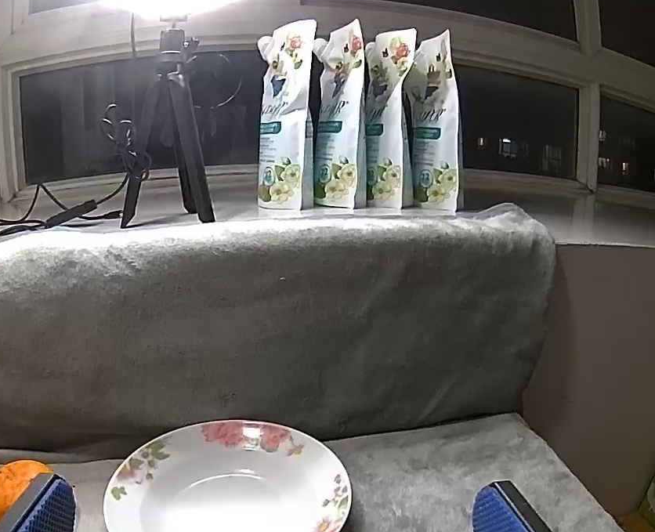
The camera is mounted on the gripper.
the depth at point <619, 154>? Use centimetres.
About 132.9 centimetres from the camera.

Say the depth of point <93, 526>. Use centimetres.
Looks like 29.5 centimetres.

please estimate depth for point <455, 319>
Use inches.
It's 16.8 inches away.

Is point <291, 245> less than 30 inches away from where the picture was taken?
Yes

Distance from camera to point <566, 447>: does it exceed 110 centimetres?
No

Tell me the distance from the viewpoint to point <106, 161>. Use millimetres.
1080 millimetres, roughly.

